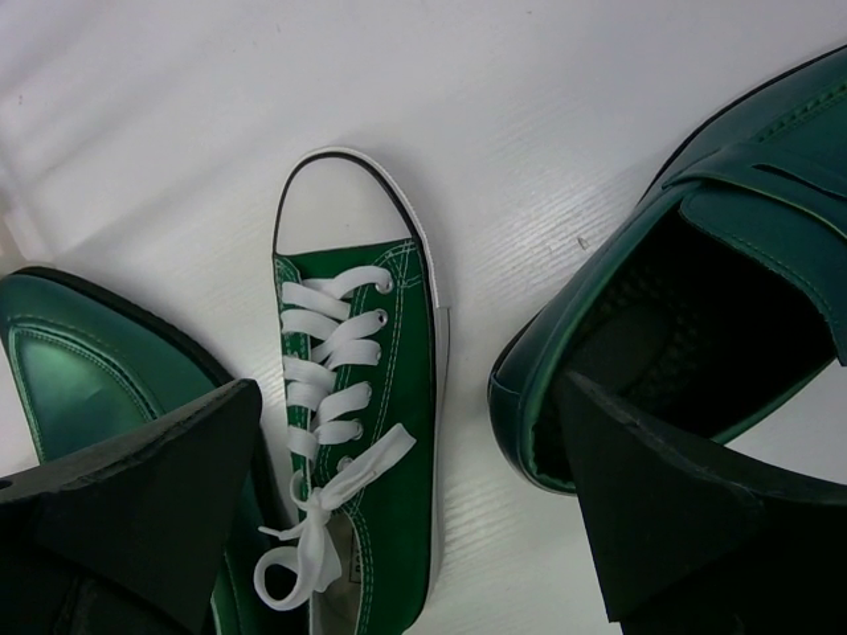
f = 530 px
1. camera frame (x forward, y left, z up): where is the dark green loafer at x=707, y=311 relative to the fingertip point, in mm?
(87, -133, 24)
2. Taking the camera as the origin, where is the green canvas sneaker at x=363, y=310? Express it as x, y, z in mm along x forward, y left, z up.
(247, 30, 5)
